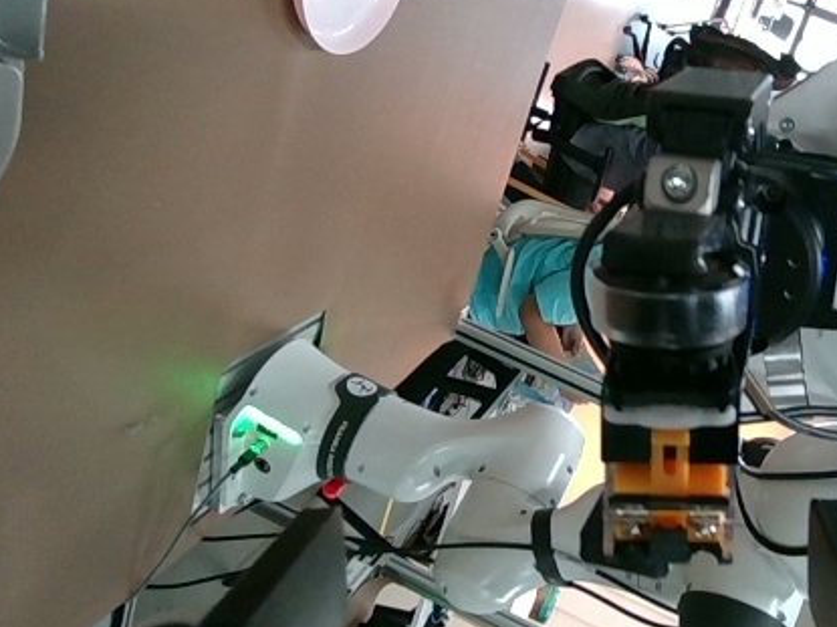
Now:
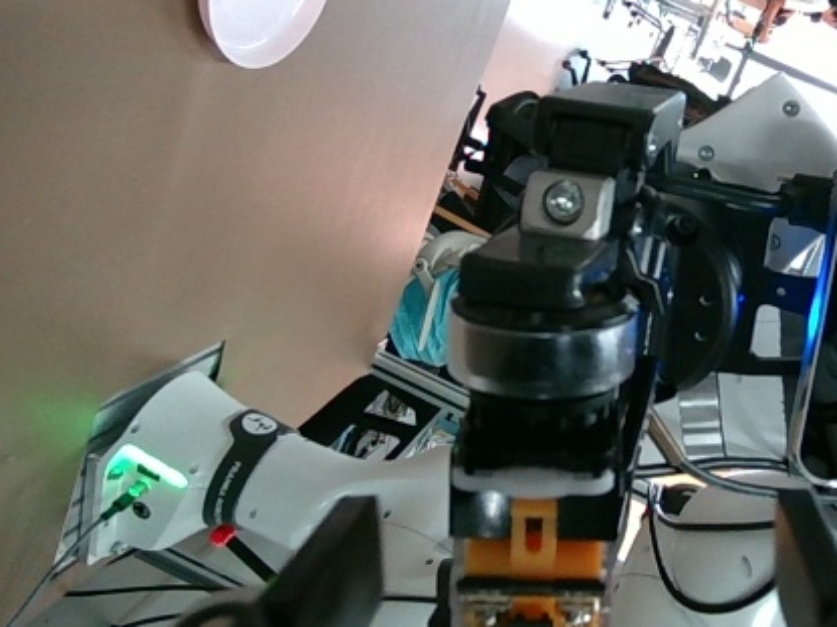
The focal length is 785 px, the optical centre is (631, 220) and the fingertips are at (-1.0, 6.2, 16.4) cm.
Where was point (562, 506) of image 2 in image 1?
[694, 436]
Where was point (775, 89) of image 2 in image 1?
out of view
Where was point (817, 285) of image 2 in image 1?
out of view
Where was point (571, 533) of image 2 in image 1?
[701, 457]
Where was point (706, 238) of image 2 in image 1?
[792, 206]
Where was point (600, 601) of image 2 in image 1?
[724, 514]
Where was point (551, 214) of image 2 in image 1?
[669, 194]
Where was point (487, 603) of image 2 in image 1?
[631, 516]
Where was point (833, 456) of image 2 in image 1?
out of view
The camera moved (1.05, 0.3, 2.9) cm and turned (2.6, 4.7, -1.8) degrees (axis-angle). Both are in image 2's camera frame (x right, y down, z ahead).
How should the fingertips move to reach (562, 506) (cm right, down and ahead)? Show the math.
Match in image 1: (694, 436)
Lens distortion: small
Without the rotation = (694, 436) rotated by (-2.6, -4.7, 1.8) degrees = (622, 475)
Shift in x = 622 − 562 = 60 px
Pixels from centre = 622 − 631 = -9 px
Depth = (focal length × move right − pixels from centre × move ahead) ÷ shift = (785 × 1.05 − (-9) × 2.9) ÷ 60 = (824.25 − (-26.1)) ÷ 60 = 850.35 ÷ 60 = 14.2 cm
Right of the camera = (x − centre x) × depth ÷ focal length = (562 − 631) × 14.2 ÷ 785 = -1.2 cm
Down from the camera = (y − centre y) × depth ÷ focal length = (506 − 220) × 14.2 ÷ 785 = 5.2 cm
From the fingertips = (right, down, depth) − fingertips = (-1.2, 5.2, 14.2) − (-1.0, 6.2, 16.4) = (-0.2, -1.0, -2.2) cm
Between the fingers? maybe
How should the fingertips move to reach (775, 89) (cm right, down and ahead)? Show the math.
Match in image 1: out of view, so can't triangulate
Depth ≈ 30.0 cm
Right of the camera = (x − centre x) × depth ÷ focal length = (775 − 631) × 30.0 ÷ 785 = 5.5 cm
Down from the camera = (y − centre y) × depth ÷ focal length = (89 − 220) × 30.0 ÷ 785 = -5.0 cm
From the fingertips = (right, down, depth) − fingertips = (5.5, -5.0, 30.0) − (-1.0, 6.2, 16.4) = (6.5, -11.2, 13.6) cm
Between the fingers? no
